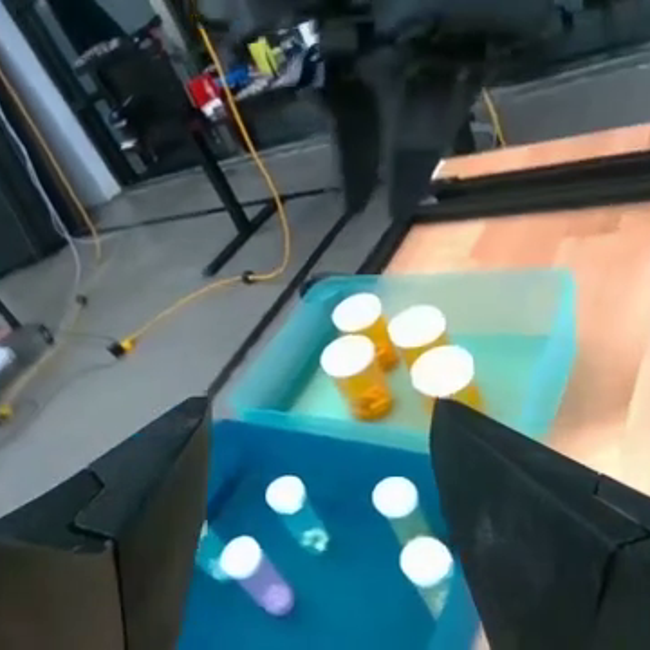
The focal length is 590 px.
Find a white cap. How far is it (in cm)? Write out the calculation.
Pixel: (428, 560)
Edges: (408, 543), (443, 579)
Apparent size = √((443 − 408)² + (579 − 543)²) = 50 px
Physical size ≈ 2.7 cm
Distance = focal length × physical size ÷ apparent size = 590 × 2.7 ÷ 50 = 31.9 cm
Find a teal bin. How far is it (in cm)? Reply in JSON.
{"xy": [508, 307], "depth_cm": 50.7}
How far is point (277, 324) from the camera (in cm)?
250.5
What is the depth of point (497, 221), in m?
0.684
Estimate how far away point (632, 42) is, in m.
3.151
